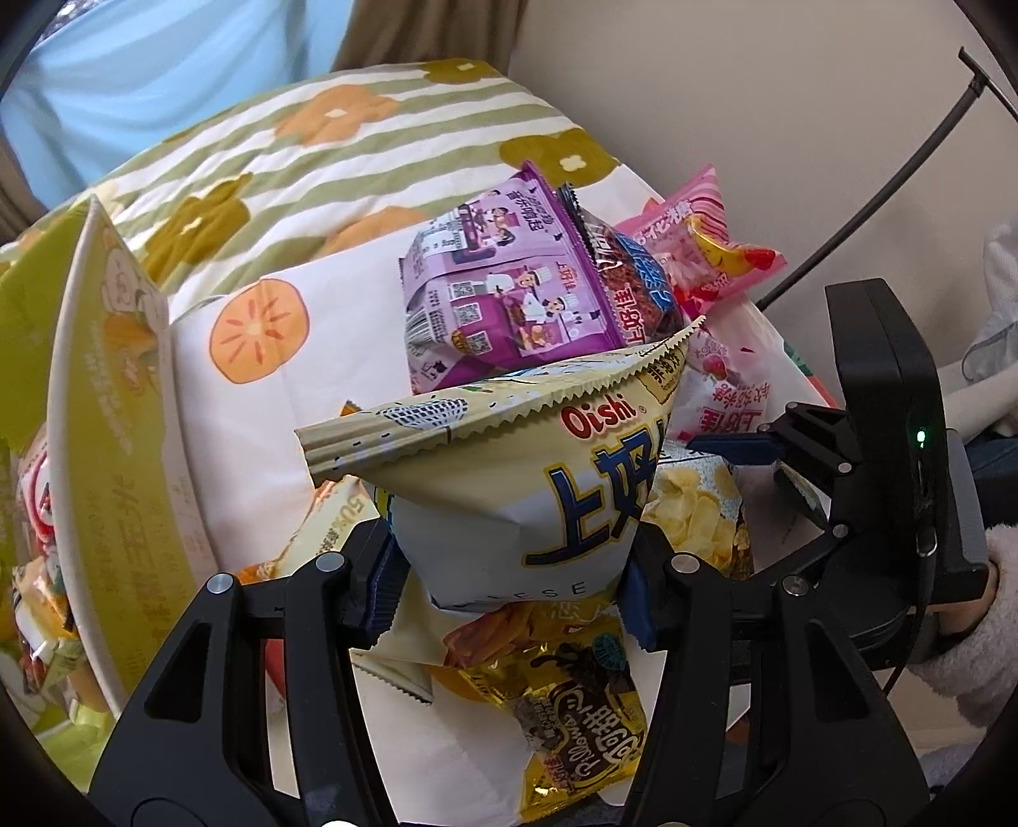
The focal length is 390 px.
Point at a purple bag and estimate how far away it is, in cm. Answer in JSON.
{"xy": [503, 291], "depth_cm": 18.0}
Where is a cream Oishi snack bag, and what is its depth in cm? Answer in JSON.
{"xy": [510, 489], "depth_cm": 6.9}
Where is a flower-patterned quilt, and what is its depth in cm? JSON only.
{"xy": [309, 170], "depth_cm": 56.1}
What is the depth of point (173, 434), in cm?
17.1
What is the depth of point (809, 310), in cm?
59.1
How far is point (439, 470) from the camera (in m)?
0.069
